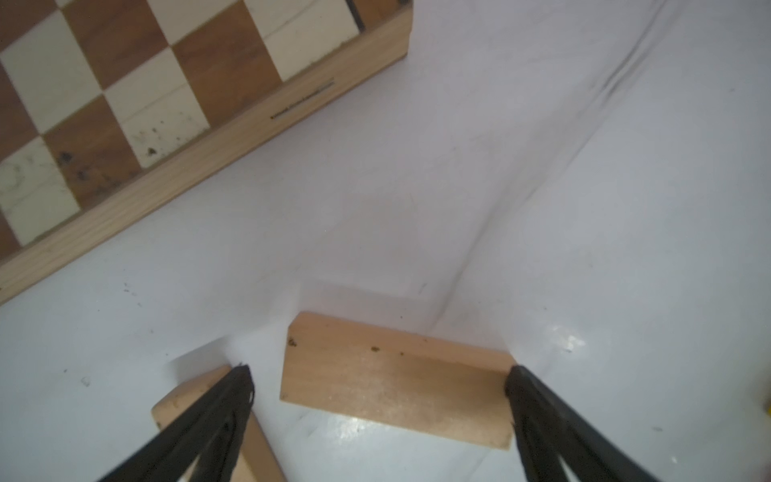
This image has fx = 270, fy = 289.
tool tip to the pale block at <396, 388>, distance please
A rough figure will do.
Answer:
1 cm from the fingertips.
